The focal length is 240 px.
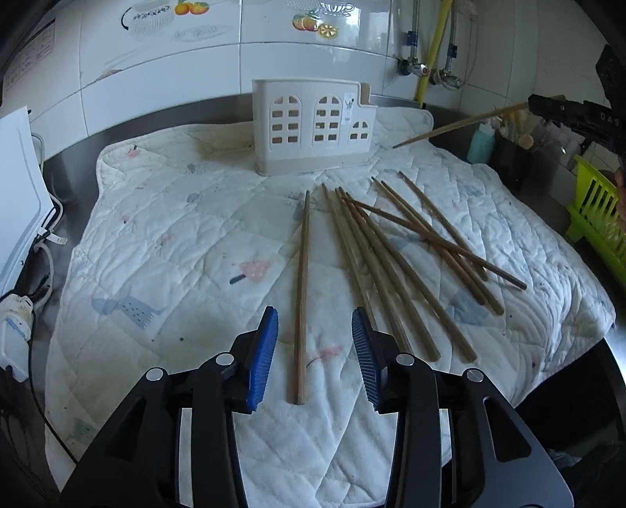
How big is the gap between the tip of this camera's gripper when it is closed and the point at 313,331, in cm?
3.7

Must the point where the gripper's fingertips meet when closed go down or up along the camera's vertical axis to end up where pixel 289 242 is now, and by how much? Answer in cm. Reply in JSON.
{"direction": "up", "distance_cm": 4.4}

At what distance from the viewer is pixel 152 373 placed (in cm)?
6.1

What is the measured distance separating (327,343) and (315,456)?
77 mm

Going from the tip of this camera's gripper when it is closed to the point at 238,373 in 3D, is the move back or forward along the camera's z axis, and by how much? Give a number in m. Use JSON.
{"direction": "back", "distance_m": 0.058}

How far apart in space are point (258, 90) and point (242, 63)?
17.5cm

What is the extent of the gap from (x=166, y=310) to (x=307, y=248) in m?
0.135

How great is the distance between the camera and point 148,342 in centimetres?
13.7

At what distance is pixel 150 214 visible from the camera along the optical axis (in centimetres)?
25.4

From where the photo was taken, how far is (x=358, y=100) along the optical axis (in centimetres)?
30.3

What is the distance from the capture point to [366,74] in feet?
1.405

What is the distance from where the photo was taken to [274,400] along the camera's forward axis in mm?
123

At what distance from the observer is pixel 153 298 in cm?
16.5

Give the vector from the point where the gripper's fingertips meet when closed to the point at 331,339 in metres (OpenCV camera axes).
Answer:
(0.011, 0.024, 0.027)

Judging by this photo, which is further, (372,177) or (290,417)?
(372,177)

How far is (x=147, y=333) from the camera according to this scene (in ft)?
0.465

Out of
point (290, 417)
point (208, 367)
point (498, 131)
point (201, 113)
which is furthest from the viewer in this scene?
point (498, 131)

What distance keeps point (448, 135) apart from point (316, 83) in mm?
552

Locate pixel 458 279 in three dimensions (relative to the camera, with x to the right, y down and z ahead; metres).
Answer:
(0.138, 0.026, 0.203)

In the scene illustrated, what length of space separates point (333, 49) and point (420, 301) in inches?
19.65

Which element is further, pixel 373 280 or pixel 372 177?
pixel 372 177

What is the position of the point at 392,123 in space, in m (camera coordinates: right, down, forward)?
(0.184, -0.310, 0.498)

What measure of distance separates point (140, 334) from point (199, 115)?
1.259 feet

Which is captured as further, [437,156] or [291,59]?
[437,156]

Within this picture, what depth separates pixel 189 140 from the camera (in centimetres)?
35.7

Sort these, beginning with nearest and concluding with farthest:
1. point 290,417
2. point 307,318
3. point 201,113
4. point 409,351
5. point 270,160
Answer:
point 290,417 → point 409,351 → point 307,318 → point 270,160 → point 201,113

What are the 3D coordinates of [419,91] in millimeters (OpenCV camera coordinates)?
(275, -428, 490)
